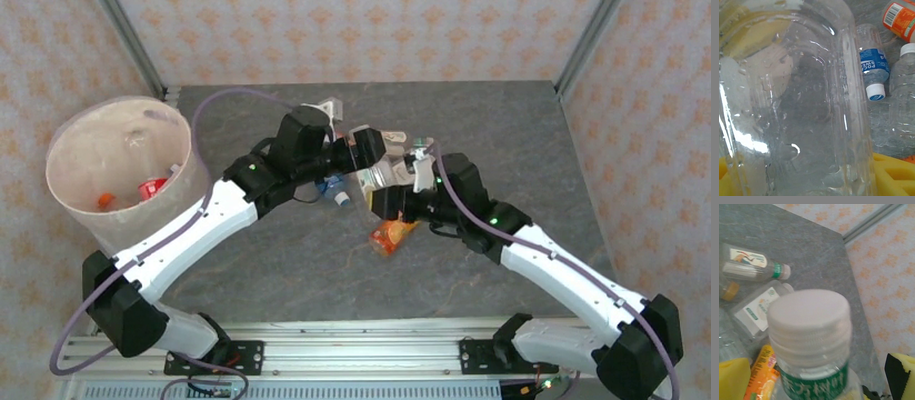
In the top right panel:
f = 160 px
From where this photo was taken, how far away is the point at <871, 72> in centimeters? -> roughly 28.6 centimetres
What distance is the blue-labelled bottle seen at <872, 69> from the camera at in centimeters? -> roughly 28.4 centimetres
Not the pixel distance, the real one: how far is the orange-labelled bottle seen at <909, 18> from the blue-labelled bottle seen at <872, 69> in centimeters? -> roughly 10.8 centimetres
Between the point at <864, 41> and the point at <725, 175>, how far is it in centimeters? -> roughly 31.7 centimetres
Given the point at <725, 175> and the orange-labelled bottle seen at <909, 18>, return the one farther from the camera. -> the orange-labelled bottle seen at <909, 18>
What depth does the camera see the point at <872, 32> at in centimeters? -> roughly 31.6 centimetres
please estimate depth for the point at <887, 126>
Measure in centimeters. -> roughly 28.9 centimetres
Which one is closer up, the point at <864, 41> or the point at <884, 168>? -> the point at <884, 168>
